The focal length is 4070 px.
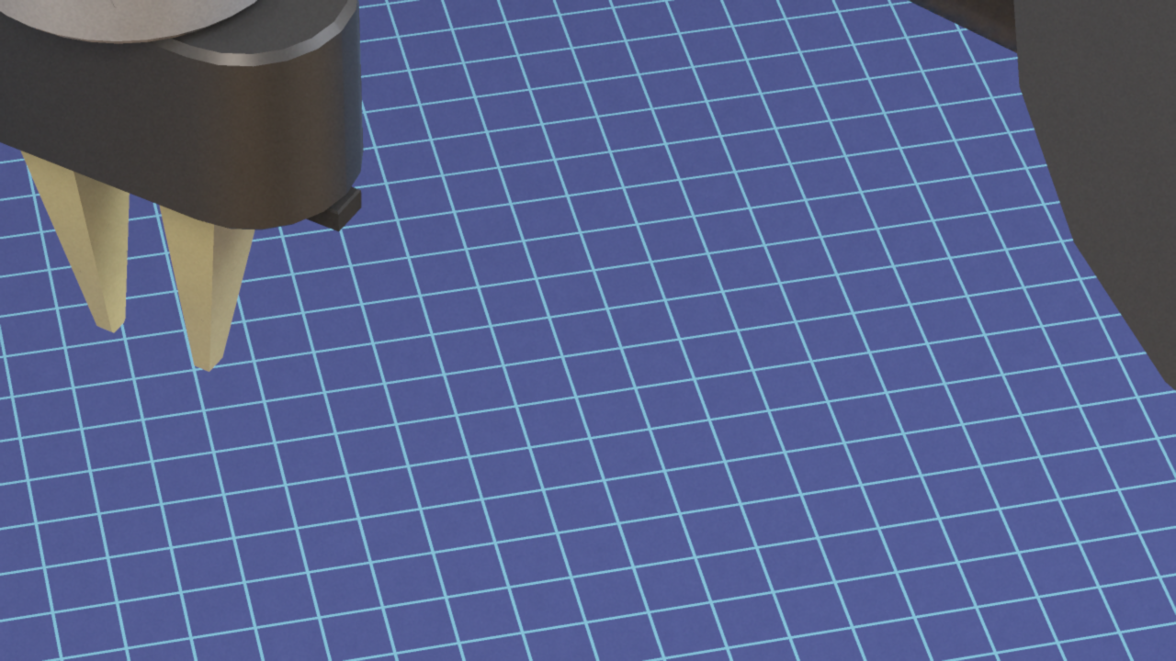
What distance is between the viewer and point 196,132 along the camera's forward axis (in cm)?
86.9

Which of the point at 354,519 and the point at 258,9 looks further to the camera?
the point at 354,519

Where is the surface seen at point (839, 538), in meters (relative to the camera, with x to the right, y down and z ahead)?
(0.128, 0.106, 2.075)

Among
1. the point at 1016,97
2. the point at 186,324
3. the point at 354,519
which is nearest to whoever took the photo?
the point at 186,324

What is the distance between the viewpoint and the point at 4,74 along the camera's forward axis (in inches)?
35.02

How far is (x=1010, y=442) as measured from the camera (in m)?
2.13

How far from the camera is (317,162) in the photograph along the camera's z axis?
0.88m

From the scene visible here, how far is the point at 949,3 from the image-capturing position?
55.8cm

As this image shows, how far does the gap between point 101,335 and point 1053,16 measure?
1713mm

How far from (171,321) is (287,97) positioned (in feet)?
4.40

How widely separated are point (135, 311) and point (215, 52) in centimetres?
135.4

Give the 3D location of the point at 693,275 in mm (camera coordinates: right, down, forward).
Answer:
(58, -30, 2224)

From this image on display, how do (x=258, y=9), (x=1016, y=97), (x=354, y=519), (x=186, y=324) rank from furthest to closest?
(x=1016, y=97)
(x=354, y=519)
(x=186, y=324)
(x=258, y=9)

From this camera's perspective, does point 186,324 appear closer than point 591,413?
Yes

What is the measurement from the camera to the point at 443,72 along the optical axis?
2.35 meters

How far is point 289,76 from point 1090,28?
0.39 metres

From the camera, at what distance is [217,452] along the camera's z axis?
2117 millimetres

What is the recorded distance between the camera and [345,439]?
6.972 feet

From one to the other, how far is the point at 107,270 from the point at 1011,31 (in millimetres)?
436

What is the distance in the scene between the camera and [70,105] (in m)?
0.88

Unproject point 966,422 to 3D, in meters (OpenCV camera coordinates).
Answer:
(0.199, 0.049, 2.139)

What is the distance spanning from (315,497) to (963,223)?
1.352 ft
